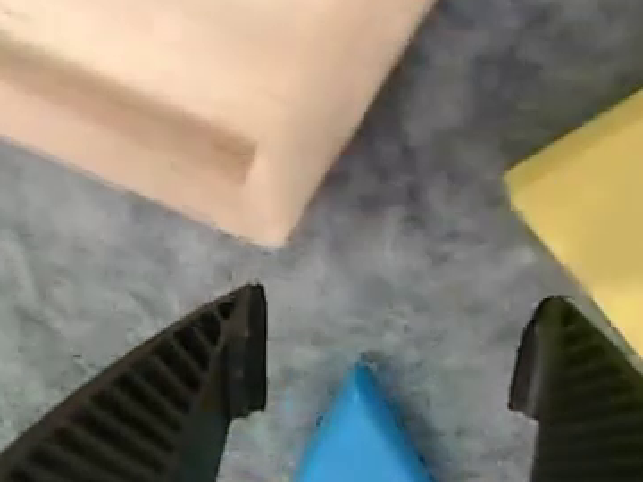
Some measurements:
With the point at <154, 199> as zero, what's the depth of the point at <404, 313>?
around 2.7 cm

The point at <158, 422> is how far from the camera?
around 9.8 cm

Please give distance of the point at <154, 199> from the point at <404, 313>.
around 5.5 cm

From where this photo was taken, how far away is the point at <459, 68>?
around 12.7 cm

depth of the point at <642, 143>
around 12.3 cm

Let me know the depth of the point at <154, 124>.
around 12.9 cm

I'd like the distance from the camera to the point at <33, 172>.
around 14.2 cm

